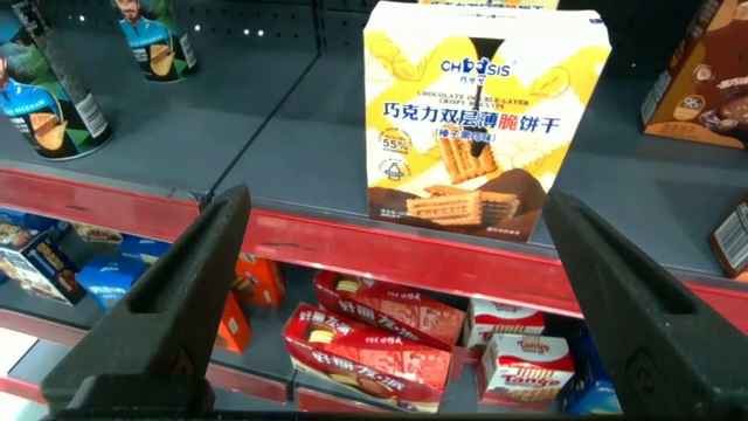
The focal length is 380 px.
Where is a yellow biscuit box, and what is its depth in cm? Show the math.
Pixel: (479, 118)
Opposite edges: (366, 117), (577, 127)
Size in pixels = sqrt((577 - 366)^2 + (127 - 117)^2) = 211 px
True size: about 11.0 cm
Depth = focal length * true size / size in pixels = 380 * 11.0 / 211 = 19.8 cm
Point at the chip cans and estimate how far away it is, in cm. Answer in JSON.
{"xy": [53, 94], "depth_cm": 31.1}
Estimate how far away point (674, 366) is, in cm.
6.8
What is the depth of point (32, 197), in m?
0.345
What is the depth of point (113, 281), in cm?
58.8
